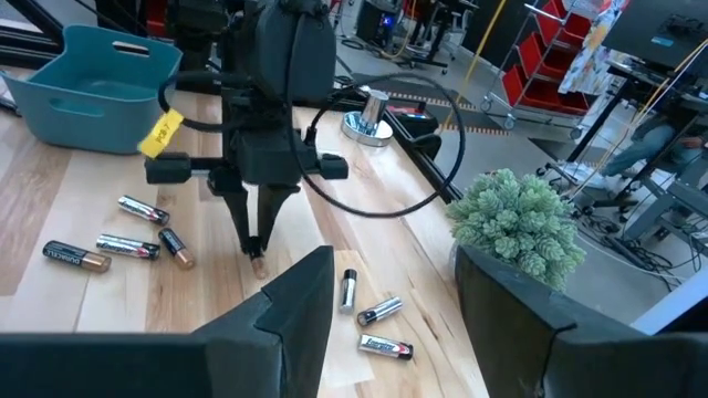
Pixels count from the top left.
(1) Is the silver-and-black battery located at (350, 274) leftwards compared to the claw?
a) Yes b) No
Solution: a
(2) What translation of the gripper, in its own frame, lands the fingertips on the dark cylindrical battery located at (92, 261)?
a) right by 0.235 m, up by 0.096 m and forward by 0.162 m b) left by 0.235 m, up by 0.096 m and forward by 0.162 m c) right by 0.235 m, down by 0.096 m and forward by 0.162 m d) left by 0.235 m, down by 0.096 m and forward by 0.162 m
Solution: d
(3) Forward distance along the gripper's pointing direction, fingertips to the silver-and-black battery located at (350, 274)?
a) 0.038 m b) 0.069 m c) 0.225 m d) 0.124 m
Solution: c
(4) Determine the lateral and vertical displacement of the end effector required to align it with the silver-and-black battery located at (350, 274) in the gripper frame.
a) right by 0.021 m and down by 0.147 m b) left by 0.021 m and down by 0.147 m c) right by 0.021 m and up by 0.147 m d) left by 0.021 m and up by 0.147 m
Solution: b
